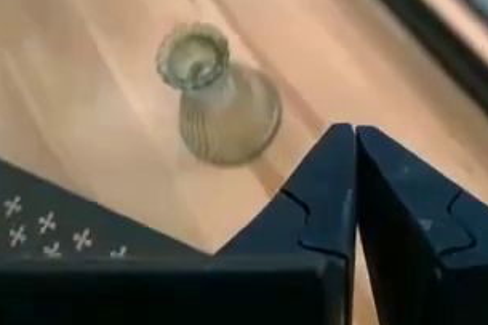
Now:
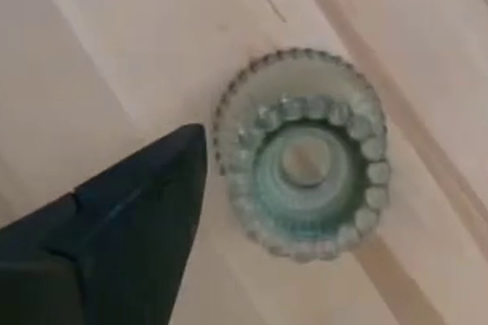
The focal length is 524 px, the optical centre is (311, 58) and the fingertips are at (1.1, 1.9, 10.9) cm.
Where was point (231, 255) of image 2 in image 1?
[172, 161]
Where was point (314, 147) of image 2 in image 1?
[201, 52]
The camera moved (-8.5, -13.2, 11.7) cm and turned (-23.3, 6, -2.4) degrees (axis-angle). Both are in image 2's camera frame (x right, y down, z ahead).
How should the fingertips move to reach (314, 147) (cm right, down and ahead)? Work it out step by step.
Same point in image 1: (201, 52)
Lens distortion: small
Without the rotation = (201, 52) rotated by (23.3, -6, 2.4) degrees = (133, -185)
Parallax in y = -185 - 147 = -332 px
Pixels from centre = -185 - 58 = -243 px
Depth = (focal length * move down - pixels from centre * move ahead) / parallax = (524 * (-13.2) - (-243) * 11.7) / (-332) = (-6916.8 - (-2843.1)) / (-332) = -4073.7 / (-332) = 12.3 cm
Right of the camera = (x - centre x) * depth / focal length = (314 - 311) * 12.3 / 524 = 0.1 cm
Down from the camera = (y - centre y) * depth / focal length = (147 - 58) * 12.3 / 524 = 2.1 cm
From the fingertips = (right, down, depth) - fingertips = (0.1, 2.1, 12.3) - (1.1, 1.9, 10.9) = (-1.0, 0.2, 1.4) cm
Between the fingers? maybe
